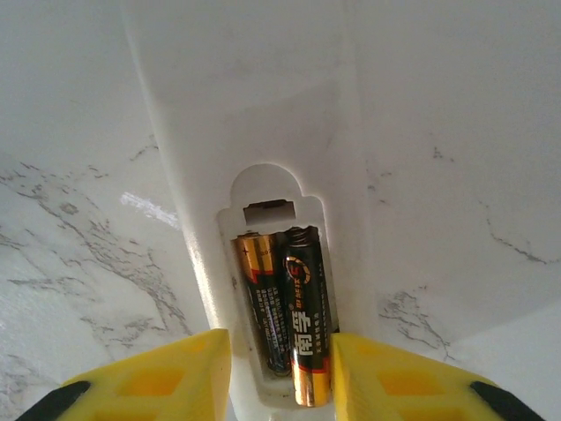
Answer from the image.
[request] Report the depth value at point [541, 203]. [inches] Number only.
[reply] 3.7
[request] Work out how far point [541, 203] is from point [408, 315]. [inches] Number only.
[reply] 2.0
[request] How far is point [519, 269] from me, looking through this camera? [inches] Number only.
[reply] 4.0
[request] Distance from point [519, 269] to point [236, 296]? [inches] Number only.
[reply] 3.3
